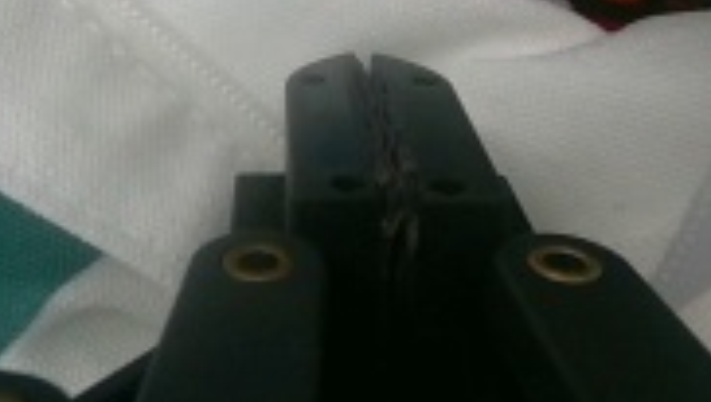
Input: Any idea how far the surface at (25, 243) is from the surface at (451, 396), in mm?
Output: About 46 mm.
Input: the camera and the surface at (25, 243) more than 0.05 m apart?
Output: Yep.
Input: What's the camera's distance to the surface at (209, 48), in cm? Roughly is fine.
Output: About 9 cm.
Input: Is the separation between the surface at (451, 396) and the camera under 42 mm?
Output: Nope.
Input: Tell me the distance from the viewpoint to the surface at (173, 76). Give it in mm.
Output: Close to 91 mm.
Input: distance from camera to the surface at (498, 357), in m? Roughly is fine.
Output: The depth is 0.07 m.
